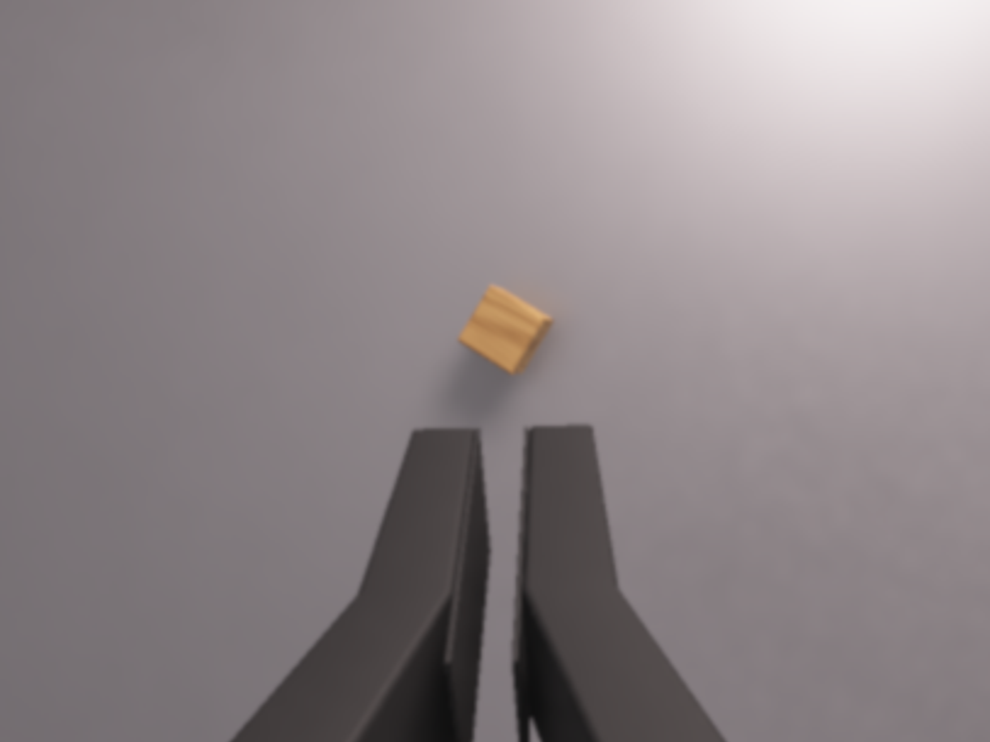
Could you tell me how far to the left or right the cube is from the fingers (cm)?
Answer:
1.8 centimeters to the left
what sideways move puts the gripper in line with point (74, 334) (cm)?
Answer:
22.6 centimeters to the left
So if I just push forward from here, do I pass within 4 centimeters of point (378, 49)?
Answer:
no
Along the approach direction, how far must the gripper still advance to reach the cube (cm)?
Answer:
23.2 centimeters
